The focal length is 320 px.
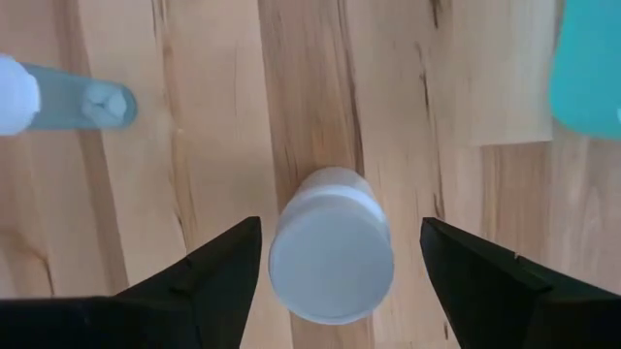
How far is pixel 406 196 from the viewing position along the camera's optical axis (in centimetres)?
13.6

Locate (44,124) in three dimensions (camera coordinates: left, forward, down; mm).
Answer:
(94, 107, -17)

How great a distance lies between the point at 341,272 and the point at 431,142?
0.243 ft

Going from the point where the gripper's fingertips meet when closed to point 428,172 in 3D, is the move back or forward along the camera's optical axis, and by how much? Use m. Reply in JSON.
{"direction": "forward", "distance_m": 0.025}

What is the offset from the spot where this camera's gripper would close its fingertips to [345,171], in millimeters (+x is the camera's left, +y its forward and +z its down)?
(-2, 23, -20)

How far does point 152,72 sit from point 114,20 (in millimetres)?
28

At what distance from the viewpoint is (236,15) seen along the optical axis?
0.436 ft

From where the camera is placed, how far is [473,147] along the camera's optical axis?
5.18 inches

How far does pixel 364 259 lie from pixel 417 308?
0.245 ft

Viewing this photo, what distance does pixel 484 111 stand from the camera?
0.129 m

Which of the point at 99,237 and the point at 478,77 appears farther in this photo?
the point at 99,237

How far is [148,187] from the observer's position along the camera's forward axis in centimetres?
14.5

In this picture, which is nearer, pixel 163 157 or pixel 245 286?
pixel 245 286

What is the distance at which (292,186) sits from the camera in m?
0.139

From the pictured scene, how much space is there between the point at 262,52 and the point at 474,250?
11.0 centimetres

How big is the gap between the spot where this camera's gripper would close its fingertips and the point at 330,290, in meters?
0.026

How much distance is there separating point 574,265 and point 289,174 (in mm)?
130

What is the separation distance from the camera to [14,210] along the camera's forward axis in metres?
0.152

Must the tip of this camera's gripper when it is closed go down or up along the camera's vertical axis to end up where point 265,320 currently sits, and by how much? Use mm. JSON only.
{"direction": "down", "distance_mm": 50}

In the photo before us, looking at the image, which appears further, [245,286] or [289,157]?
[289,157]

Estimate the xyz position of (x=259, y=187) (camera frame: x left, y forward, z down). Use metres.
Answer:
(0.025, 0.141, 0.006)

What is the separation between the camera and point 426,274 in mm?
139

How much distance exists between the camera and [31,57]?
5.59 inches

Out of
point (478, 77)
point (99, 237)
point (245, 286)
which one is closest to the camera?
point (245, 286)

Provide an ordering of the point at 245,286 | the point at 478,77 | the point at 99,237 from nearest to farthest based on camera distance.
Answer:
1. the point at 245,286
2. the point at 478,77
3. the point at 99,237

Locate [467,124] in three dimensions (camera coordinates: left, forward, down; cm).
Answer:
(-6.3, 13.1, -2.1)

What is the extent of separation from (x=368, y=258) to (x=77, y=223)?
0.144 m
